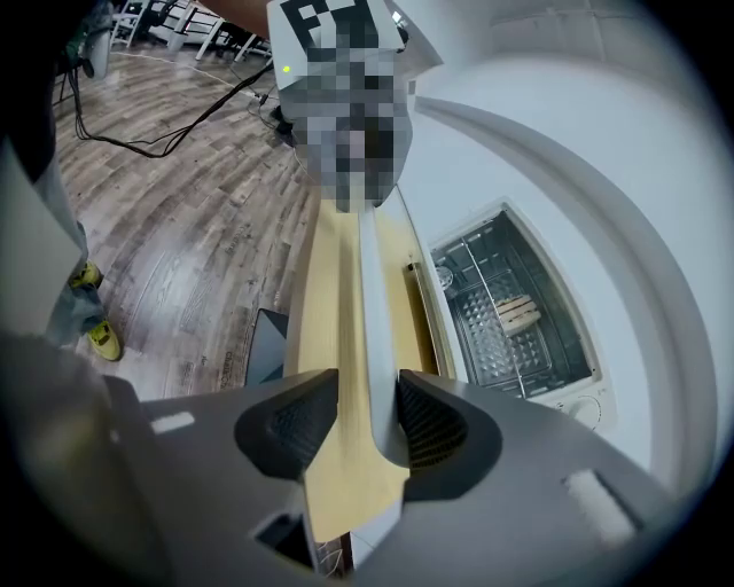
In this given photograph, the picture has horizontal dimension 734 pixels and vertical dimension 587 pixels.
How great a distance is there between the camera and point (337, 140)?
13.7 centimetres

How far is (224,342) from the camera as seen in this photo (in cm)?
60.1

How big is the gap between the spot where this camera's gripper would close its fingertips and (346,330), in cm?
8.1

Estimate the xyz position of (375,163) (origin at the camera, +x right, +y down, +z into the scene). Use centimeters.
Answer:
(0.8, -12.5, 15.2)

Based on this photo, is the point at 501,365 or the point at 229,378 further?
the point at 229,378

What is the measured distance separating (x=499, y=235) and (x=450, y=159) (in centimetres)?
103.0

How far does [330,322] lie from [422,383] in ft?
0.373

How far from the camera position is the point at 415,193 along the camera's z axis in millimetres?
1071

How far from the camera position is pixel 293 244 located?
1102mm

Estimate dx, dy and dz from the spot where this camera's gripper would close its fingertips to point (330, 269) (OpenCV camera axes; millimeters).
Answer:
(-37, -75, 101)

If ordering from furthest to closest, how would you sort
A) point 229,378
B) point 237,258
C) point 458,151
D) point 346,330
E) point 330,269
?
1. point 458,151
2. point 237,258
3. point 229,378
4. point 330,269
5. point 346,330

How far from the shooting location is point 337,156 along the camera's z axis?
0.143 meters

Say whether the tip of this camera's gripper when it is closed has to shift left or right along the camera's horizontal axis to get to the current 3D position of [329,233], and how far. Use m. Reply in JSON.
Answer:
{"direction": "left", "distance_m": 0.046}

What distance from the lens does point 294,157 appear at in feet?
4.845

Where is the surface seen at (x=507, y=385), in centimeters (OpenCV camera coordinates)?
(33.5, 23.3, 31.6)

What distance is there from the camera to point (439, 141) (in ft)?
3.647

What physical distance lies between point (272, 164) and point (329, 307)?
1689mm

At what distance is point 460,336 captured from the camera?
0.471 m

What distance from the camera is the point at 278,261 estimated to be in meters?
0.970

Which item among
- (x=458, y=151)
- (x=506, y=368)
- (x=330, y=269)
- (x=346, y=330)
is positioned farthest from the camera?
(x=458, y=151)

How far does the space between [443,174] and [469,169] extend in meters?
0.177

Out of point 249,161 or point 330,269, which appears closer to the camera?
point 330,269

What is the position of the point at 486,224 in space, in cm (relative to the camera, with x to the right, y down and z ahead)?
(24.5, -13.2, 30.4)

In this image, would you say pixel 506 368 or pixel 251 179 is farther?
pixel 251 179

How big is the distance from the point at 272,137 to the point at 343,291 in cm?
213.5

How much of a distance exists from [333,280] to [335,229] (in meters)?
0.090

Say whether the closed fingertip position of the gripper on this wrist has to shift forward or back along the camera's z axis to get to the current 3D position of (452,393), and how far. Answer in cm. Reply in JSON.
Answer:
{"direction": "back", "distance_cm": 3.9}
